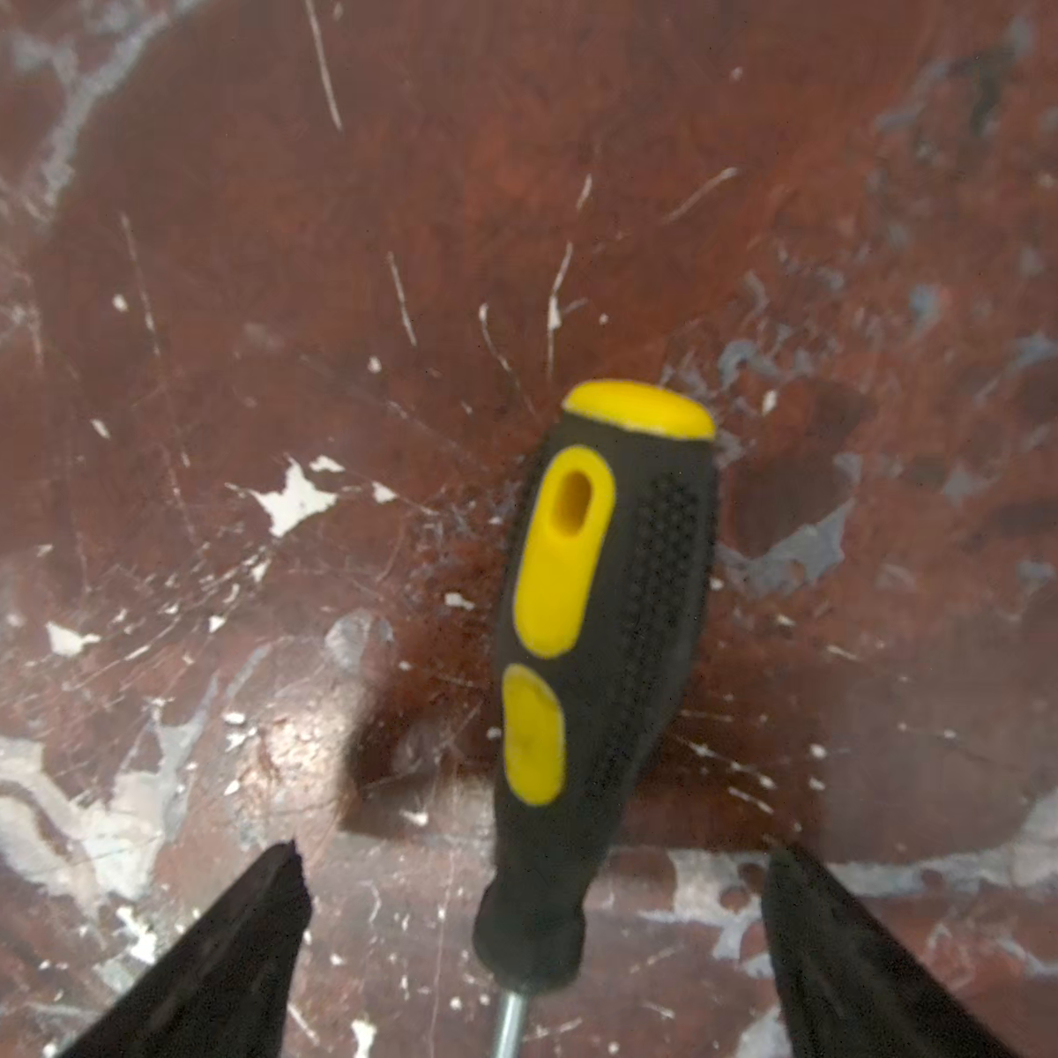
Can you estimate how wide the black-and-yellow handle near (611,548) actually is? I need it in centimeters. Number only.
2.2
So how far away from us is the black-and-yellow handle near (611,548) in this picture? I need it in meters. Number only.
0.065
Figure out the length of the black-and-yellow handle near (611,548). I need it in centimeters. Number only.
8.2
